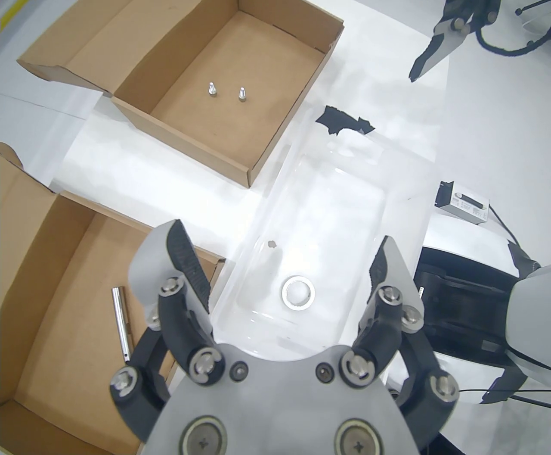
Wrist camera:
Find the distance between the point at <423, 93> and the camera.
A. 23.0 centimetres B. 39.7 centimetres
B.

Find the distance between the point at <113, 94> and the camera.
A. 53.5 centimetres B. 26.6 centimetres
B.

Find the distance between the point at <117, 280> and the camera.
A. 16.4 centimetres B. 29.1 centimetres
B.

